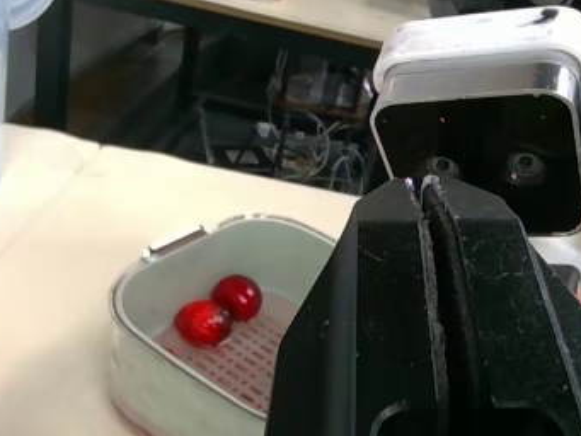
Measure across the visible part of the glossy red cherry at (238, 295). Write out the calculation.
Real size ≈ 3.0 cm
Edge pixels: (222, 279), (256, 313)
Apparent size = sqrt((256 - 222)^2 + (313 - 279)^2) = 48 px
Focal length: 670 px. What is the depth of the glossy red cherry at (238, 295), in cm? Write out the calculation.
Depth = focal length * real size / apparent size = 670 * 3.0 / 48 = 41.9 cm
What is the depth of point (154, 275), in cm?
37.4
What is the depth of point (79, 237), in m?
0.505
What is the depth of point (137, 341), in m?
0.318
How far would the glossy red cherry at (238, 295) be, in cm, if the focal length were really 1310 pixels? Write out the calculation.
Depth = focal length * real size / apparent size = 1310 * 3.0 / 48 = 81.9 cm
